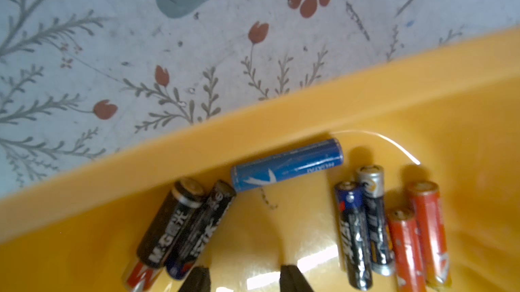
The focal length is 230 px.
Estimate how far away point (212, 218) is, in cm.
8.8
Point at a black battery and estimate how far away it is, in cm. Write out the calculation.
Position in the image: (186, 196)
Edge pixels: (156, 214), (181, 229)
Apparent span = √((181 - 156)² + (229 - 214)²) = 29 px
Actual span ≈ 1.1 cm
Distance = focal length · actual span / apparent span = 230 · 1.1 / 29 = 8.7 cm
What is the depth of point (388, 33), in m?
0.09
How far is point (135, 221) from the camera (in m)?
0.10
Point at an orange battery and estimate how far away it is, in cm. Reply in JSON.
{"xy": [403, 225], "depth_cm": 8.8}
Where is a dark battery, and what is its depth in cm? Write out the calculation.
Position in the image: (355, 247)
Edge pixels: (347, 181), (361, 290)
Apparent span = √((361 - 347)² + (290 - 181)²) = 110 px
Actual span ≈ 4.2 cm
Distance = focal length · actual span / apparent span = 230 · 4.2 / 110 = 8.8 cm
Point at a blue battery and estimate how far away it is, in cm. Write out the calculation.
Position in the image: (317, 157)
Edge pixels: (232, 180), (341, 150)
Apparent span = √((341 - 232)² + (180 - 150)²) = 113 px
Actual span ≈ 4.2 cm
Distance = focal length · actual span / apparent span = 230 · 4.2 / 113 = 8.5 cm
